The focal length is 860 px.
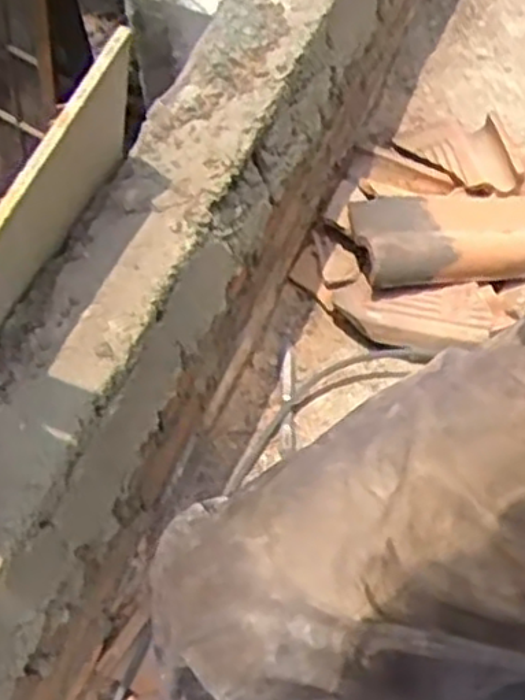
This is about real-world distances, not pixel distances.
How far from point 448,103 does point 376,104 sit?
0.11 meters

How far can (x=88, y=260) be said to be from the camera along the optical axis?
2.448 ft

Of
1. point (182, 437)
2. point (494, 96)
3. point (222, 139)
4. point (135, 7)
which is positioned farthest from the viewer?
point (135, 7)

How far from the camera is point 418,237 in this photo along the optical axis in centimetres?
105.4

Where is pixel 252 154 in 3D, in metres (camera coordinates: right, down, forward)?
(-0.008, -0.182, 0.816)

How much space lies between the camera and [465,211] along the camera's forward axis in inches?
43.33

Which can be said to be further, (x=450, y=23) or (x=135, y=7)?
(x=135, y=7)

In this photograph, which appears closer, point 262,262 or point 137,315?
point 137,315

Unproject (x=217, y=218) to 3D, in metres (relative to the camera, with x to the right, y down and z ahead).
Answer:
(-0.040, -0.118, 0.790)

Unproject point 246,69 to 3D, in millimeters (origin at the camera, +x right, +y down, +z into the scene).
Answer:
(-15, -268, 843)

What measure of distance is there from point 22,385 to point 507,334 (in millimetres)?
414

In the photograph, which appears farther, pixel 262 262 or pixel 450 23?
pixel 450 23

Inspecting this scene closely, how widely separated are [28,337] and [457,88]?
832 mm

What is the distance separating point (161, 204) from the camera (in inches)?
30.25

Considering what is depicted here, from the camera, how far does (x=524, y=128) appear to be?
1.24 meters

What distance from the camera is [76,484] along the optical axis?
2.219ft

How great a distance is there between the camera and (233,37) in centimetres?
85.6

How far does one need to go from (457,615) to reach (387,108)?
102.6cm

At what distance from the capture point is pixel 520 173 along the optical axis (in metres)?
1.16

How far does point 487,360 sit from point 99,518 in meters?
0.44

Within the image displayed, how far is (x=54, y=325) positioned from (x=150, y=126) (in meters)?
0.22

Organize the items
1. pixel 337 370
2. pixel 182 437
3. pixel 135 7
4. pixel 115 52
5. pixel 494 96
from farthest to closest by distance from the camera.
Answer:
pixel 135 7 → pixel 494 96 → pixel 337 370 → pixel 182 437 → pixel 115 52

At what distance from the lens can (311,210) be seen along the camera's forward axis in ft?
3.55
